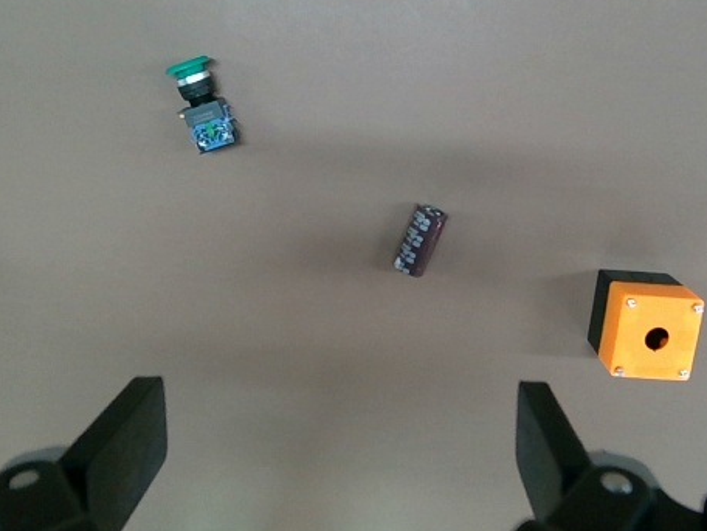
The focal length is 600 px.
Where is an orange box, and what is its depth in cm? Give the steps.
Position in the image: (647, 328)
Opposite edges: (638, 378), (653, 275)
Span in pixels = sqrt((653 - 638)**2 + (378 - 275)**2) = 104 px
Real span ~ 9.4 cm
Depth = focal length * real span / span in pixels = 600 * 9.4 / 104 = 54.2 cm
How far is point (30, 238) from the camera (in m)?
0.562
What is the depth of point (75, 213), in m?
0.557
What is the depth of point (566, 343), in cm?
59.0
